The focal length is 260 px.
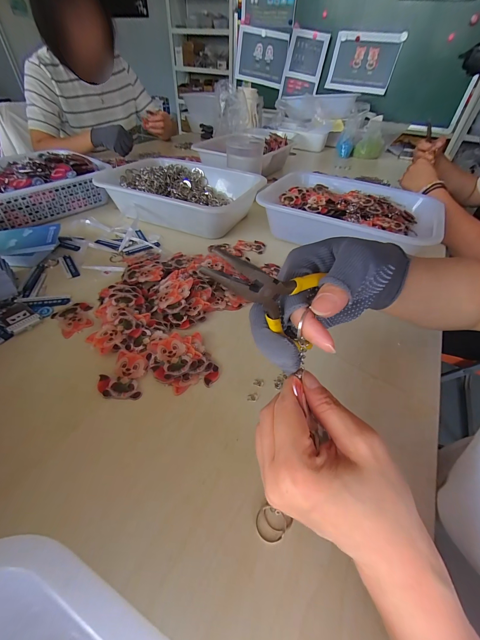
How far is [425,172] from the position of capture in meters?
0.612

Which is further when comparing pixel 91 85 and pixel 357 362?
pixel 91 85

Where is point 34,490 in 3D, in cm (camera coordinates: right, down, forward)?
(-17.6, 14.6, 22.2)

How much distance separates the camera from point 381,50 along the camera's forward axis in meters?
1.163

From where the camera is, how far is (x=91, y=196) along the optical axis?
0.607 m

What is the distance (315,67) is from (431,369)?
166.8 centimetres

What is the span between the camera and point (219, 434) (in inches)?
10.43

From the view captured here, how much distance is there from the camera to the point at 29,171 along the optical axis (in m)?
0.525

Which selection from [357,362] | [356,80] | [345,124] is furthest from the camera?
[356,80]

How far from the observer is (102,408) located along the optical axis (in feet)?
0.905

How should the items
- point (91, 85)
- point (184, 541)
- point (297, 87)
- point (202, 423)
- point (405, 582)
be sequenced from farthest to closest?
point (297, 87)
point (91, 85)
point (202, 423)
point (184, 541)
point (405, 582)

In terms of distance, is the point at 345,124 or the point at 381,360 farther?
the point at 345,124

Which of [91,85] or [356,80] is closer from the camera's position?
[91,85]

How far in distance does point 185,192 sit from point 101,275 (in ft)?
1.003

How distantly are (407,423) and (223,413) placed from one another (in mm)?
199

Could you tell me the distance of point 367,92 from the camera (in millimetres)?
1222

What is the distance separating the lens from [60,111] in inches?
36.57

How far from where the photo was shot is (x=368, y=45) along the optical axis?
117.8 centimetres

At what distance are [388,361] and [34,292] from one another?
52.3 cm

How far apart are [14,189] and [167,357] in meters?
0.497

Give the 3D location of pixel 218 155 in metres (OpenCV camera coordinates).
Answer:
(-0.062, -0.476, 0.753)

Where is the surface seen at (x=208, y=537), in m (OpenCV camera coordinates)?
(-0.025, 0.173, 0.206)

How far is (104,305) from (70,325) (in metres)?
0.052
